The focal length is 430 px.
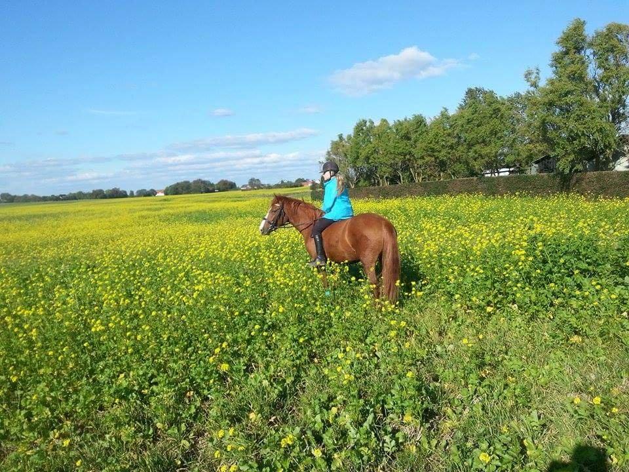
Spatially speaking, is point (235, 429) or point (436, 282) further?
point (436, 282)

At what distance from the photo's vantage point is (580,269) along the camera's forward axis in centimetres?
571

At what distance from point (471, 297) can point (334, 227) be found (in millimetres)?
2521

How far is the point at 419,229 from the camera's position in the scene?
12.8 metres

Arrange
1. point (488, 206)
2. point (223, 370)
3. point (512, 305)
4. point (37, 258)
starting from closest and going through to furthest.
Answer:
point (223, 370), point (512, 305), point (37, 258), point (488, 206)

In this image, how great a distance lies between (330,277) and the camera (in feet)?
22.1

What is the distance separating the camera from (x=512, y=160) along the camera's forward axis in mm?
45156

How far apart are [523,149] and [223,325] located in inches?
1318

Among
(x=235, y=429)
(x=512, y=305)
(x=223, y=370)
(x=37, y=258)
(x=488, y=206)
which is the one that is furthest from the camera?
(x=488, y=206)

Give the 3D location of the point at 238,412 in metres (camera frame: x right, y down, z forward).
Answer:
(-0.69, 1.60, 3.89)

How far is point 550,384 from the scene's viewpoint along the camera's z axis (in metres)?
3.78

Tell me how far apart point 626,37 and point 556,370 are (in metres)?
33.0

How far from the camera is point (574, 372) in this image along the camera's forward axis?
3.91 m

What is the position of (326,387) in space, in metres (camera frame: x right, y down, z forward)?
(0.12, 1.46, 4.11)

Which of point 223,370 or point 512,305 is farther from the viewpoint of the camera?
point 512,305

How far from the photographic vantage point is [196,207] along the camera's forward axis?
40375 mm

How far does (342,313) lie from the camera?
219 inches

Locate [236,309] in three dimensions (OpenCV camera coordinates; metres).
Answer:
(-1.03, 0.97, 5.61)

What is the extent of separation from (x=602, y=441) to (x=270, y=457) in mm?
2453

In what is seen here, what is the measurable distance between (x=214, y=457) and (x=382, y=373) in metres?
1.67

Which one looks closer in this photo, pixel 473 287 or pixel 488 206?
pixel 473 287

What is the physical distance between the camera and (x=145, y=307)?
628 centimetres

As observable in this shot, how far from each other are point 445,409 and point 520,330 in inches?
68.5
